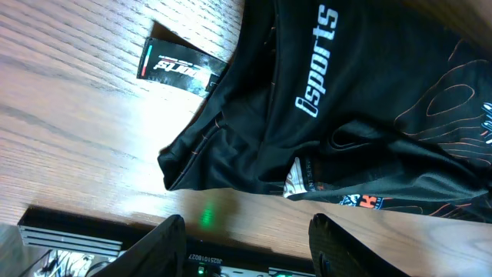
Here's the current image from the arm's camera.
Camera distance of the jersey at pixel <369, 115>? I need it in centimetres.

15.6 centimetres.

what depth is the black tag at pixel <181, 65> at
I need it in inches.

5.9 inches.

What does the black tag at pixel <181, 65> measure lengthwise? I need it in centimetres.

4.6 centimetres.

